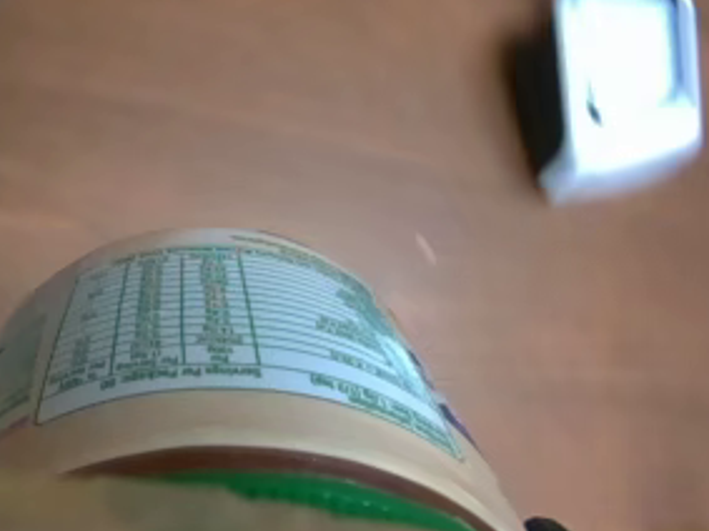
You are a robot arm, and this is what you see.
1. What's the distance from my viewpoint to the surface at x=524, y=427?
roughly 0.55 m
2. How much farther than the surface at x=144, y=437 is the surface at x=336, y=83 from the camera?
roughly 0.48 m
3. Please report the distance between the lens and the surface at x=489, y=174.
roughly 0.58 m
4. Estimate how far from the lens the surface at x=374, y=151 is.
roughly 0.56 m
